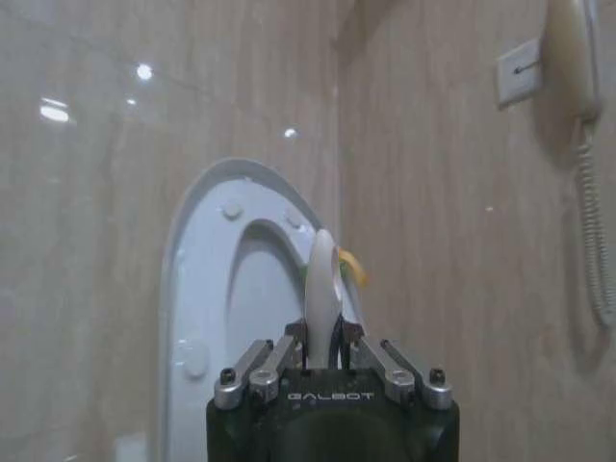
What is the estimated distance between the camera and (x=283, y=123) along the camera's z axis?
1.005 metres

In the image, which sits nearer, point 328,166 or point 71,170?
point 71,170

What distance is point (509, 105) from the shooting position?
72.9 centimetres

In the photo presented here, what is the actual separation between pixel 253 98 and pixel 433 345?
730mm

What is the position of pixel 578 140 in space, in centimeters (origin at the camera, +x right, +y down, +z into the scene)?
(51.2, -13.2, 59.0)

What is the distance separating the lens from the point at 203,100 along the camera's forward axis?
83.2 centimetres

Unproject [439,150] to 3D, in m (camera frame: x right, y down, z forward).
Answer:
(0.354, -0.170, 0.856)

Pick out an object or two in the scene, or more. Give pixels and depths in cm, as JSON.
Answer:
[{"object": "handle", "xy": [321, 279], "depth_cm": 19.2}, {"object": "lid", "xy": [217, 319], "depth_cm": 46.2}]

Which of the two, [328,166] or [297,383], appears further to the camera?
[328,166]

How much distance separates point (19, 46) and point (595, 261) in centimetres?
113.0

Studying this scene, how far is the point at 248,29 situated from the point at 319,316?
3.041 ft

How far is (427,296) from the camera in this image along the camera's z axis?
848 millimetres

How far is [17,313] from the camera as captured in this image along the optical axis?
1.895 ft

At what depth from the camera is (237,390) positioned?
0.125m

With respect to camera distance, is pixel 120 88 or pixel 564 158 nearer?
pixel 564 158

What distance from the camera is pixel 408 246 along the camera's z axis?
904mm

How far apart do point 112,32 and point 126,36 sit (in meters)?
0.028

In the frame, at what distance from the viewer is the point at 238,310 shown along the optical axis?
0.547 metres
